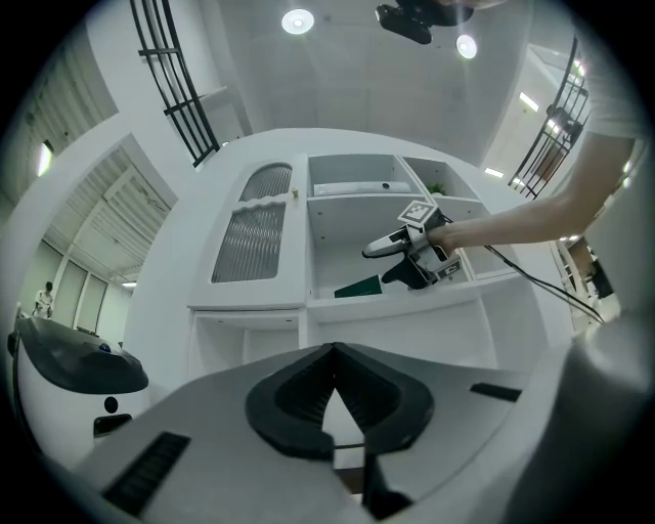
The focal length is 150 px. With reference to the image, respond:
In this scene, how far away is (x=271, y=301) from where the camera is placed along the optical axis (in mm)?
283

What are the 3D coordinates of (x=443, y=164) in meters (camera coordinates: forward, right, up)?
(0.589, 0.563, 0.491)

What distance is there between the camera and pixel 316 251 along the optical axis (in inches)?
24.91

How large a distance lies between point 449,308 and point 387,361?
23.73 inches

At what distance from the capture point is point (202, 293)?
29.6 centimetres

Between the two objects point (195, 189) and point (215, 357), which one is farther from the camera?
point (195, 189)

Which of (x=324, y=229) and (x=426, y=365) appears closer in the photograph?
(x=426, y=365)

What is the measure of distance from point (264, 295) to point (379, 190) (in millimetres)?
442

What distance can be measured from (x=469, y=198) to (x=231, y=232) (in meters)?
0.891

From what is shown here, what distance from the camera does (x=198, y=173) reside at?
1.260 m

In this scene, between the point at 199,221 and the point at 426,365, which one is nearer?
the point at 426,365

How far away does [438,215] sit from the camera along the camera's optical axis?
27.0 centimetres

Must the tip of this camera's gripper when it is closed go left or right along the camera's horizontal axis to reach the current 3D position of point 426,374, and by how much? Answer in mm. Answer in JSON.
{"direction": "right", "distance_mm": 37}

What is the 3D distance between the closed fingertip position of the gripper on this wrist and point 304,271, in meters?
0.216

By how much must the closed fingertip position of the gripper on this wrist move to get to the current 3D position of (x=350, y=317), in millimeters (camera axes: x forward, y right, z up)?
(336, 52, -112)

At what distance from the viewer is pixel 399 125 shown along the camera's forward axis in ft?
8.671

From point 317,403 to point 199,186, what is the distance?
1.712 m

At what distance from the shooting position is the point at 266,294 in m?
0.291

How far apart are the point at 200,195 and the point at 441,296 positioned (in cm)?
157.6

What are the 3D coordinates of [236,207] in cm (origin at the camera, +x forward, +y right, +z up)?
(43.3, -29.7, 17.7)

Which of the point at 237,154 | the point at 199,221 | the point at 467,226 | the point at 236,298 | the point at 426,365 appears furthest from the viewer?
the point at 237,154

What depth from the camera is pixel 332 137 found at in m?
1.334

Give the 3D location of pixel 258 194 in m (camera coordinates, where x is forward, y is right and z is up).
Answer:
(0.463, -0.240, 0.226)

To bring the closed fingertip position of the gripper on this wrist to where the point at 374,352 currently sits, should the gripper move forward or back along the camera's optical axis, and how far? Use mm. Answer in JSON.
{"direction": "back", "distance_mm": 22}

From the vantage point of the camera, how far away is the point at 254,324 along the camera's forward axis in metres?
0.378

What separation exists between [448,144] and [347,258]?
15.330 ft

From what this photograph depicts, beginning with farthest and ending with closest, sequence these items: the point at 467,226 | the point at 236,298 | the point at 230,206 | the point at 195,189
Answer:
the point at 195,189 → the point at 230,206 → the point at 236,298 → the point at 467,226
